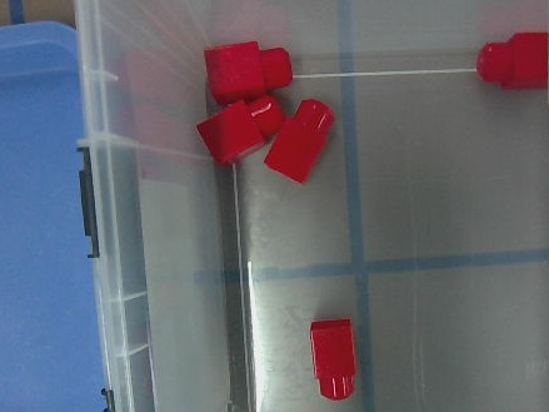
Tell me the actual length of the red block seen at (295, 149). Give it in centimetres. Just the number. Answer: 5.4
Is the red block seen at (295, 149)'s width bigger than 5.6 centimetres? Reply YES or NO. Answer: NO.
